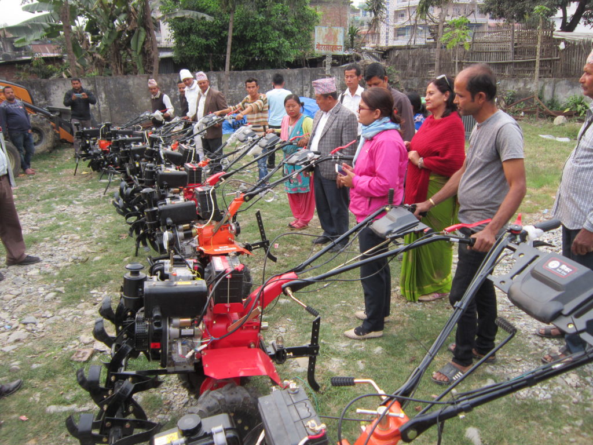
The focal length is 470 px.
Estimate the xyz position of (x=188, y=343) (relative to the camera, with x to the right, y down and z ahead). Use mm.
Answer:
(-607, 682, 2625)

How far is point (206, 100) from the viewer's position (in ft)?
25.9

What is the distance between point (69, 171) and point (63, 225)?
390 centimetres

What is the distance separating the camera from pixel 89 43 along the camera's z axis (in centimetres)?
2038

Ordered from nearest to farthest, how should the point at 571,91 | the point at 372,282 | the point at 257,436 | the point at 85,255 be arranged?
the point at 257,436, the point at 372,282, the point at 85,255, the point at 571,91

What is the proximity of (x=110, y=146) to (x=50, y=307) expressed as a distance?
444cm

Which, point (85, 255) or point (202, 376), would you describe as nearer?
point (202, 376)

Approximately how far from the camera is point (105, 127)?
360 inches

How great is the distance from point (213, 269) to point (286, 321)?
4.08 feet

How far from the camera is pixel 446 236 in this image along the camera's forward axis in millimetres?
2193

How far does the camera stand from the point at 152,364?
3443 millimetres

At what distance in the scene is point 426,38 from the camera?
2933 cm

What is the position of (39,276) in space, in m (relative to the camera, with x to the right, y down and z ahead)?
(-2.81, 0.59, 5.11)

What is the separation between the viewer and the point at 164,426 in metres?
2.85

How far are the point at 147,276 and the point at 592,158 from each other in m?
2.82

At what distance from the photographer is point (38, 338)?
3.91m

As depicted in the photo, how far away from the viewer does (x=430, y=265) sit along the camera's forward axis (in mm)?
4156

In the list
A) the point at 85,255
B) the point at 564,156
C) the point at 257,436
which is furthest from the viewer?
the point at 564,156

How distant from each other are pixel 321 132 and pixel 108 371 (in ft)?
11.1

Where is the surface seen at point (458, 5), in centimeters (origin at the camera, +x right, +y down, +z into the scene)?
(1469, -1968, 4234)

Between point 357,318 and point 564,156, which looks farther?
point 564,156

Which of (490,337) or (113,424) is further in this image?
(490,337)

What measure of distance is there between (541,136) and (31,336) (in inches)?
457
